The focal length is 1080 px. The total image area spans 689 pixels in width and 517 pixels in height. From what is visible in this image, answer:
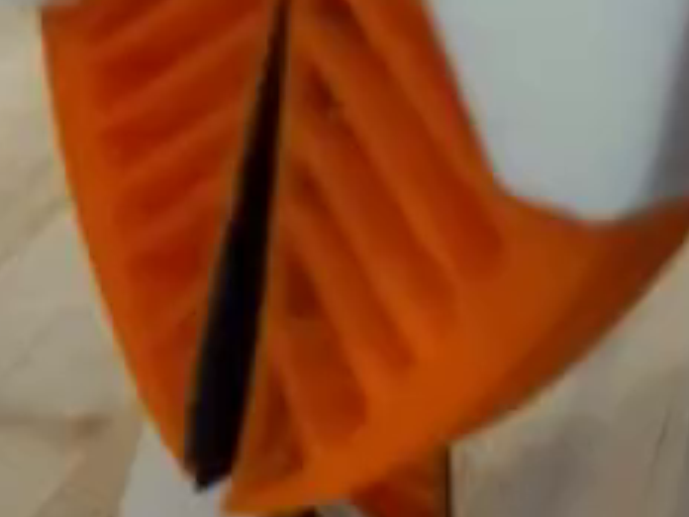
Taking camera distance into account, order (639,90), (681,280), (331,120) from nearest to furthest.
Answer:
(639,90) → (331,120) → (681,280)

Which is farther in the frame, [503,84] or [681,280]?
[681,280]

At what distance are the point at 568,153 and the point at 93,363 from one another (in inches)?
13.56

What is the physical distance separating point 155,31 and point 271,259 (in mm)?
33

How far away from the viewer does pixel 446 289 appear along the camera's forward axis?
116 millimetres

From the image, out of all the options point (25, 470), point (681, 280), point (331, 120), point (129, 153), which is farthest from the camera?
point (681, 280)

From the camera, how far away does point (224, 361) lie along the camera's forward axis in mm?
141

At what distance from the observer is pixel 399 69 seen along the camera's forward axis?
11.1 centimetres

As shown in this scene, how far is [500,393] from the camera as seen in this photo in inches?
4.59

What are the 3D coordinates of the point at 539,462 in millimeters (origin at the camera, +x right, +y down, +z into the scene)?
(69, 72, 378)

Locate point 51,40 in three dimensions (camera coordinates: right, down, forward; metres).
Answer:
(-0.038, -0.029, 0.147)

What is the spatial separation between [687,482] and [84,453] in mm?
209

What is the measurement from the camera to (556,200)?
0.096 meters

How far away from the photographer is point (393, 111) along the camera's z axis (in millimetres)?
117

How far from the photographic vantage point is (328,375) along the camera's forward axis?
0.131m

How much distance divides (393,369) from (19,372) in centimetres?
31.8

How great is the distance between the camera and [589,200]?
9.4 centimetres

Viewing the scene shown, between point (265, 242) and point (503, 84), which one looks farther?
point (265, 242)

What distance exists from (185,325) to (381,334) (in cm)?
3.4

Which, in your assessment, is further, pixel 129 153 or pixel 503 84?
pixel 129 153

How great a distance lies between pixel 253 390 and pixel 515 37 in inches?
2.43

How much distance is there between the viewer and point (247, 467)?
0.141 meters

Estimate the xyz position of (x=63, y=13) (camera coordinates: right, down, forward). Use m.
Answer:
(-0.036, -0.032, 0.145)
